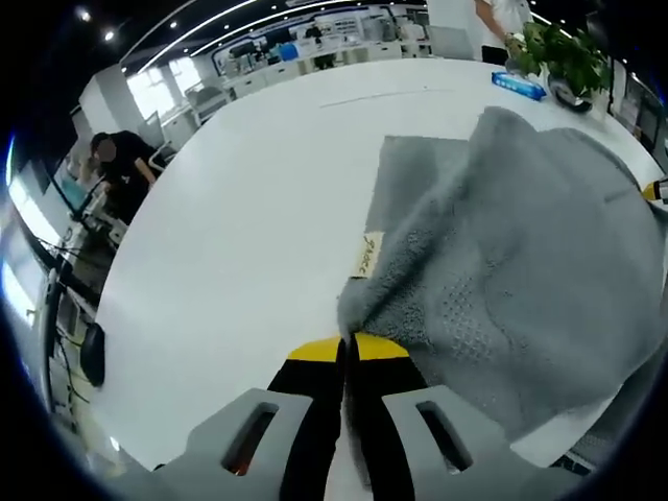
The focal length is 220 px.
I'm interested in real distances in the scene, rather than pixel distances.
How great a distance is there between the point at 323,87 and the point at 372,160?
0.46 meters

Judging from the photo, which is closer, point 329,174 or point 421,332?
point 421,332

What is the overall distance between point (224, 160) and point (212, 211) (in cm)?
14.5

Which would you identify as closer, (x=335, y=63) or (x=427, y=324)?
(x=427, y=324)

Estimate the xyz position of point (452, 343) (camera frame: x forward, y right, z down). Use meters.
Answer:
(0.102, 0.061, 0.056)

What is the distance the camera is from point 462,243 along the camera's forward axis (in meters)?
0.14

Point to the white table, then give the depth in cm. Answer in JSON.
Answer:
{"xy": [240, 219], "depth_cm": 21.5}

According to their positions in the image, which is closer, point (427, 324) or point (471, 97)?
point (427, 324)

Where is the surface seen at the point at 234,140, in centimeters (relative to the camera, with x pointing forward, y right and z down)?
(38.5, -22.4, -21.2)

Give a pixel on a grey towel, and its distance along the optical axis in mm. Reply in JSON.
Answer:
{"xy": [522, 251], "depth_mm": 121}

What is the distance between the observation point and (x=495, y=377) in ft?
0.28

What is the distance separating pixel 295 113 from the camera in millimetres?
393

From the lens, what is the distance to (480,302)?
0.11m

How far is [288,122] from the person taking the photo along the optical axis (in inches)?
14.28

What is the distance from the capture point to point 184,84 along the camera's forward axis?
3.45m

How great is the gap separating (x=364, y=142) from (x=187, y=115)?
9.492 ft

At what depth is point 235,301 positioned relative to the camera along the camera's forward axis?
15.6 cm

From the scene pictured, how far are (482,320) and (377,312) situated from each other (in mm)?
65

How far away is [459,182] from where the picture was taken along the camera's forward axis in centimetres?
16.9

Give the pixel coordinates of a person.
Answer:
(125, 162)

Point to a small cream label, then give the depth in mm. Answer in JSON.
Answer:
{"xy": [370, 255], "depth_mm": 156}
